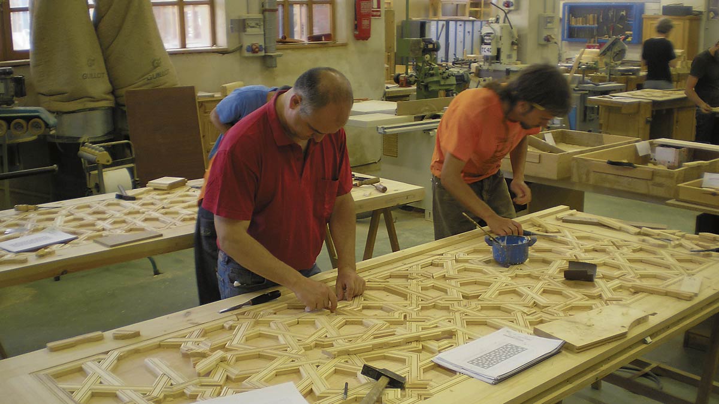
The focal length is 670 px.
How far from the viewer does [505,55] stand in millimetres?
8922

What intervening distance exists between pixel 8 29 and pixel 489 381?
5912 millimetres

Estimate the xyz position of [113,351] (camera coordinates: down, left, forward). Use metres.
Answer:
(0.42, 0.69, 1.88)

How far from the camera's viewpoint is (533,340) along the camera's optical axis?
6.25 feet

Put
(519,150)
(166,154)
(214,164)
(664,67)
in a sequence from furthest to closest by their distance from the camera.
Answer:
1. (664,67)
2. (166,154)
3. (519,150)
4. (214,164)

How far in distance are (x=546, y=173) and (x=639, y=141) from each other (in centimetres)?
93

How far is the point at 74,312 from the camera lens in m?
4.54

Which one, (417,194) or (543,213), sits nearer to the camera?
(543,213)

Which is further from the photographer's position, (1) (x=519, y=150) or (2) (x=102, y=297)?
(2) (x=102, y=297)

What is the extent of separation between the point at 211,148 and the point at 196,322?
5014mm

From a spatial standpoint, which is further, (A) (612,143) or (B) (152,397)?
(A) (612,143)

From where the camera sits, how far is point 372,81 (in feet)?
28.1

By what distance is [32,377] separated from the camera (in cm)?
173

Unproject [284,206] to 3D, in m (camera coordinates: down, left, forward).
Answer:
(0.01, 0.25, 2.28)

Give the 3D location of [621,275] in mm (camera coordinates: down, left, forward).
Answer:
(272, -966, 2463)

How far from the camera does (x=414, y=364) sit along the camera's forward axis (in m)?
1.79

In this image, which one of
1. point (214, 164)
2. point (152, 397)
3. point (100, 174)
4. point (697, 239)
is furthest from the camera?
point (100, 174)

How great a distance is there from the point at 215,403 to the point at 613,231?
2110 millimetres

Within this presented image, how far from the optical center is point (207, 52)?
709 centimetres

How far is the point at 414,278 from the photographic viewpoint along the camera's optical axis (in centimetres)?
245

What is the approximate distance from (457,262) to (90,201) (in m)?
2.21

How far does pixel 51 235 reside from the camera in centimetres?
306

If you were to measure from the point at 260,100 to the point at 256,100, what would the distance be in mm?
18
